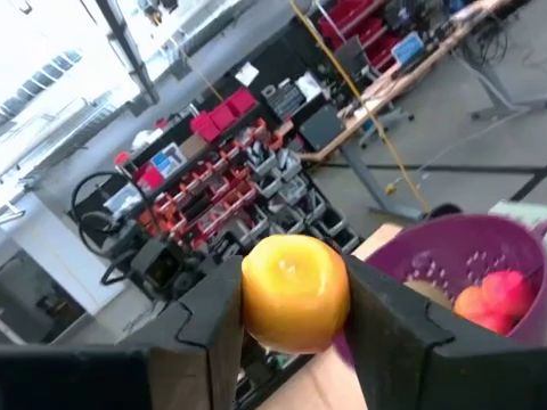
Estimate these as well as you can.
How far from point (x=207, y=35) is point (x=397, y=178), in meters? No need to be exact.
Roughly 3.21m in a straight line.
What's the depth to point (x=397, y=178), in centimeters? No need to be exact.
Roughly 319cm.
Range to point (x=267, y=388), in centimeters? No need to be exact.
The depth is 63cm.
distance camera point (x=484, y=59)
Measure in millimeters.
It's roughly 2655mm from the lens.
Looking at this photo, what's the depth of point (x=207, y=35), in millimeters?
I'd estimate 4794mm.
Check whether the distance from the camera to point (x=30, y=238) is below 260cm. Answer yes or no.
No
